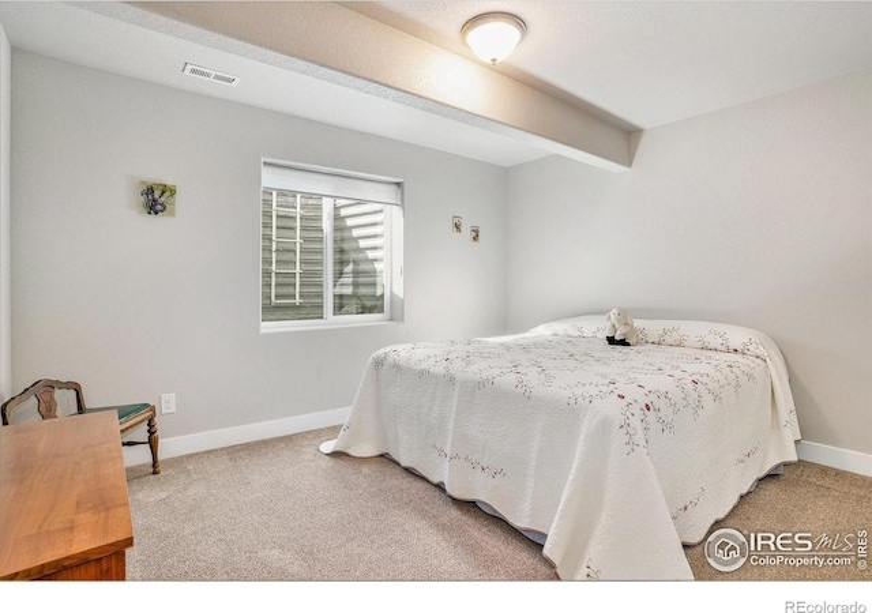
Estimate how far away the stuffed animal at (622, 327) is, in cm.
285.2
